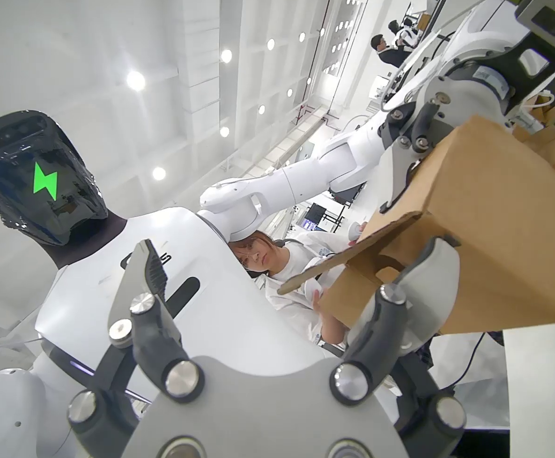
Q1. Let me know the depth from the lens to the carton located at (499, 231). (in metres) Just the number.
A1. 0.094

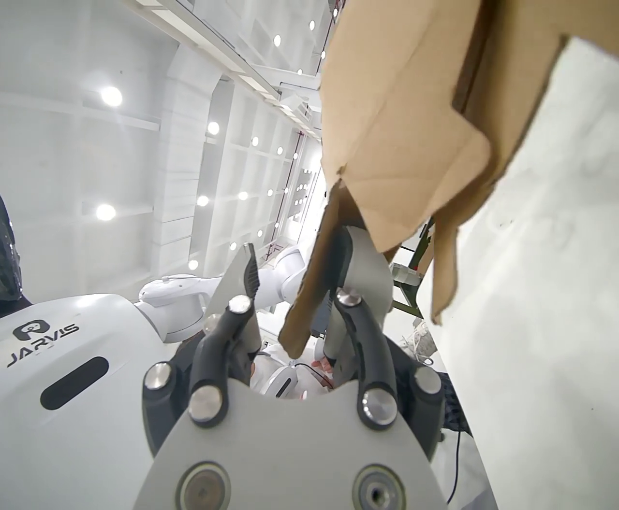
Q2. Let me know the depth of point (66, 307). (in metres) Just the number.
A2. 0.282

